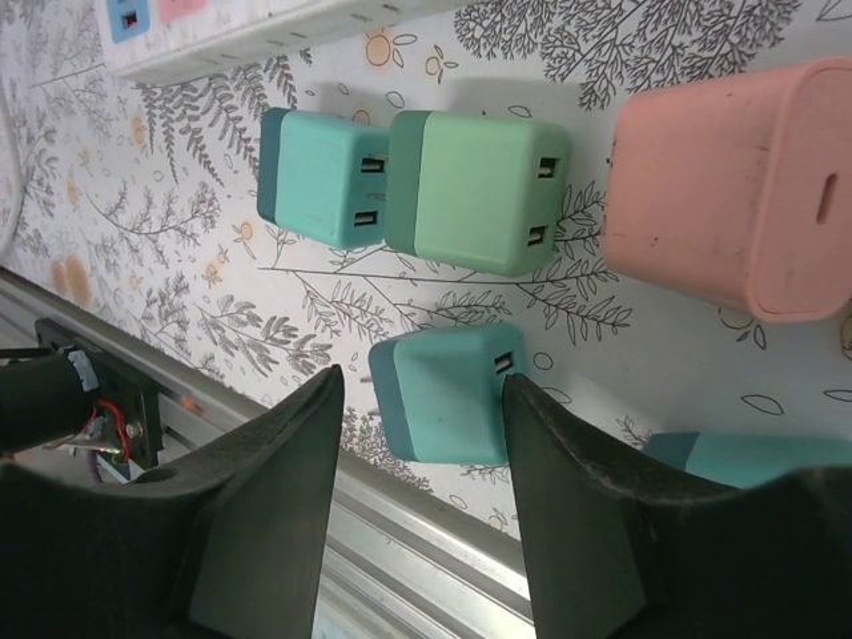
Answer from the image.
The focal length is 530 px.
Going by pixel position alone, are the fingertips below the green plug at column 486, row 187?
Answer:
yes
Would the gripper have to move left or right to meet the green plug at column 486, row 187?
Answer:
right
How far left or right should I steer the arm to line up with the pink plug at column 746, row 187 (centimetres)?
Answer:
5.5 to the right
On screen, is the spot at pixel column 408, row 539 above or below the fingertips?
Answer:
below
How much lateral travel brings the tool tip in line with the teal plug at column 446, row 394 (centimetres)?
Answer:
0.7 to the right
